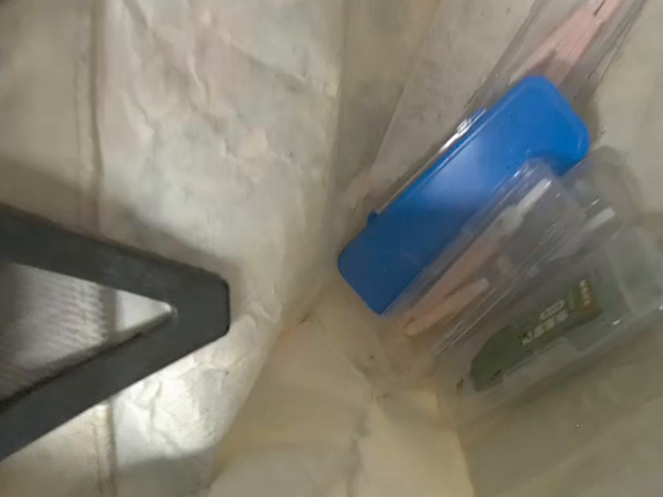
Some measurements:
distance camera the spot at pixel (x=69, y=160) Approximately 13.8 cm
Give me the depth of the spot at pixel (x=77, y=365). Approximately 14.1 cm
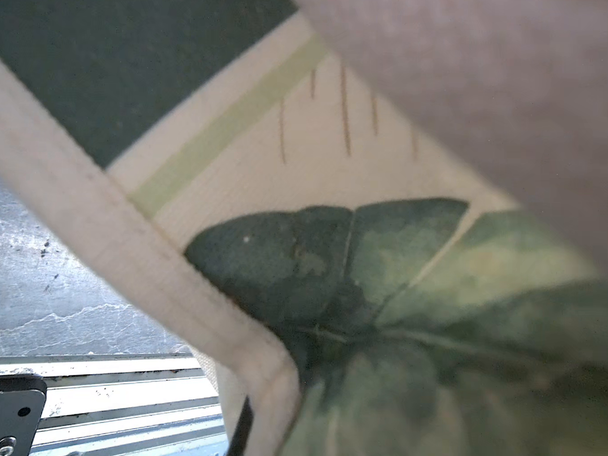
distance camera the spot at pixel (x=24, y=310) Approximately 16.6 cm
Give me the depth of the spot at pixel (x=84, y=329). Approximately 19.1 cm
